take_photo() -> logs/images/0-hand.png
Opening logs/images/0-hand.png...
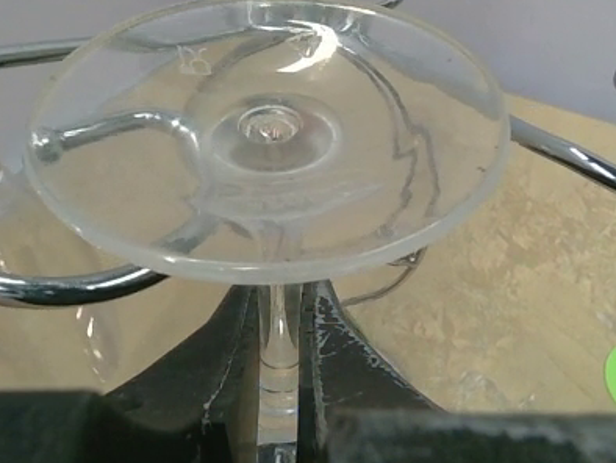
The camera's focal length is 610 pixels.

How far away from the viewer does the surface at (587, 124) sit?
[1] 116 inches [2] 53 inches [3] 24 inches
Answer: 3
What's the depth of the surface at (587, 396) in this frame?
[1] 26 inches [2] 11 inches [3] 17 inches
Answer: 3
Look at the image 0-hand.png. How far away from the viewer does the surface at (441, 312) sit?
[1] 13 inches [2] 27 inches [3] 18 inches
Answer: 3
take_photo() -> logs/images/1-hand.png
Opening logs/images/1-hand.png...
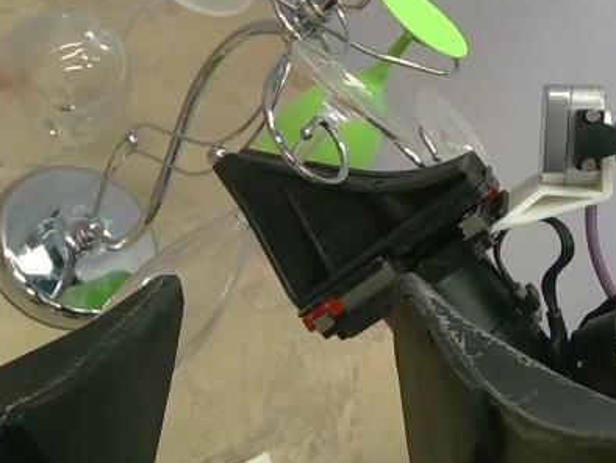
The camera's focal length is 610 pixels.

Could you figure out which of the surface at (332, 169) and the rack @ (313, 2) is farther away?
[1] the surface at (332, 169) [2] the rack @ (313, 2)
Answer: 2
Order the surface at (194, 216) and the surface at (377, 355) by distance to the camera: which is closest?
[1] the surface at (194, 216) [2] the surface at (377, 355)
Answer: 1
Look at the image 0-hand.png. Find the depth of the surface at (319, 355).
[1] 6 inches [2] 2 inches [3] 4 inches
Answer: 3
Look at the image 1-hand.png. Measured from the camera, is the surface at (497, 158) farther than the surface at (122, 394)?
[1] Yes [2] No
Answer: 1
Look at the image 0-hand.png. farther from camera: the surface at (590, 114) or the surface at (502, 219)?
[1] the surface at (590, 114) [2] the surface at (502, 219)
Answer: 1
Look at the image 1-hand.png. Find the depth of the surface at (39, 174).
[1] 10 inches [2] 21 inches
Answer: 2
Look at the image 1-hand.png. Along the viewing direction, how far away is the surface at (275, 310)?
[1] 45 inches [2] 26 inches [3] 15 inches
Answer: 2
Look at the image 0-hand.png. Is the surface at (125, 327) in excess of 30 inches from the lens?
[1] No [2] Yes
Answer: 1
